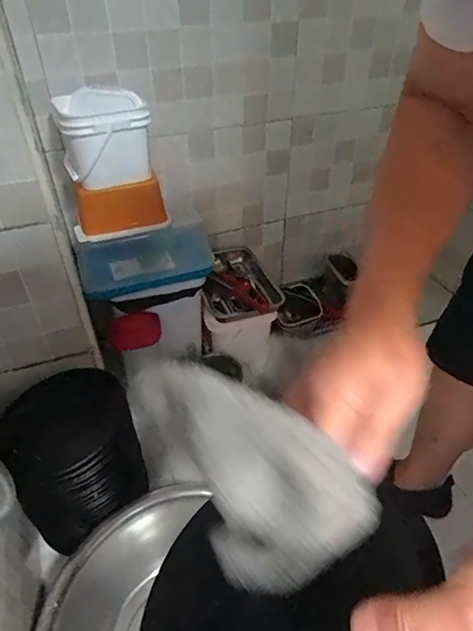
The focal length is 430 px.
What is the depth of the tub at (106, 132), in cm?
90.7
